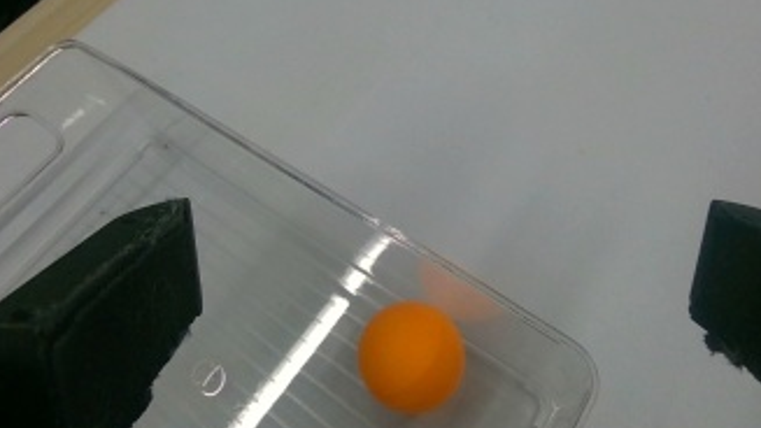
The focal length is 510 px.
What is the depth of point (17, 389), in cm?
5.4
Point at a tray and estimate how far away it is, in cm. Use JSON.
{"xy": [87, 145], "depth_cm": 30.3}
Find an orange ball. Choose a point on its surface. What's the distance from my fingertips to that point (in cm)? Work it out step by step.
Where the fingertips would meet: pixel (443, 217), depth ≈ 11.4 cm
Orange ball: pixel (413, 352), depth ≈ 17.7 cm
Forward = object depth − fingertip depth = 17.7 − 11.4 = 6.3 cm
Right of the fingertips ≈ -0.5 cm
Down from the fingertips ≈ 5.2 cm
Total distance = √(forward² + right² + down²) = √(6.3² + (-0.5)² + 5.2²) = 8.2 cm
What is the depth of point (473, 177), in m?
0.255
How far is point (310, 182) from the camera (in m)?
0.262
